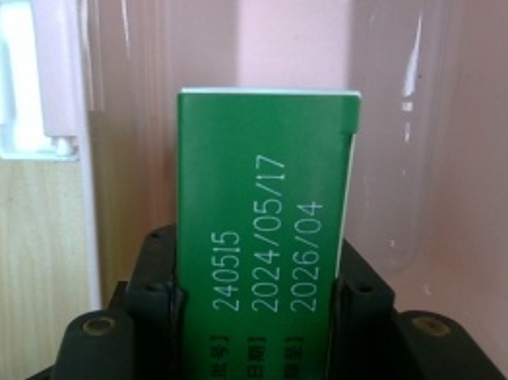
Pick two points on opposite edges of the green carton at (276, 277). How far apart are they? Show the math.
True size ≈ 2.8 cm
Edges: (178, 276), (335, 279)
Size in pixels = √((335 − 178)² + (279 − 276)²) = 157 px
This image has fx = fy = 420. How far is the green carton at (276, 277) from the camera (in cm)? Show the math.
Distance from the camera = focal length × true size / size in pixels = 420 × 2.8 / 157 = 7.5 cm
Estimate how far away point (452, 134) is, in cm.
21.8
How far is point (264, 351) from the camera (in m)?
0.08
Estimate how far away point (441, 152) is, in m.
0.23
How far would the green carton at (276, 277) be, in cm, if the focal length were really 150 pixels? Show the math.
Distance from the camera = focal length × true size / size in pixels = 150 × 2.8 / 157 = 2.7 cm
